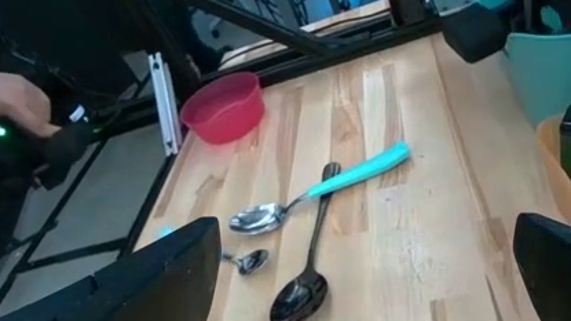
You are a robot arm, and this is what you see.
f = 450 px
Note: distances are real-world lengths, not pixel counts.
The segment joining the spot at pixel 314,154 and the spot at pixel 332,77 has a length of 6.6 in.
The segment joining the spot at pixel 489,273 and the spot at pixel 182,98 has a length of 21.0 in.
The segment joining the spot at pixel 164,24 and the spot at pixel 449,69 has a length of 16.1 in.
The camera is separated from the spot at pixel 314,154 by 20.3 in.
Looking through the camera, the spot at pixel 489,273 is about 12.3 in away.
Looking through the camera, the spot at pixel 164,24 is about 26.5 in away.
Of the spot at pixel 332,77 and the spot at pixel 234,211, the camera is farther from the spot at pixel 332,77.
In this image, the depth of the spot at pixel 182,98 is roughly 28.0 in.
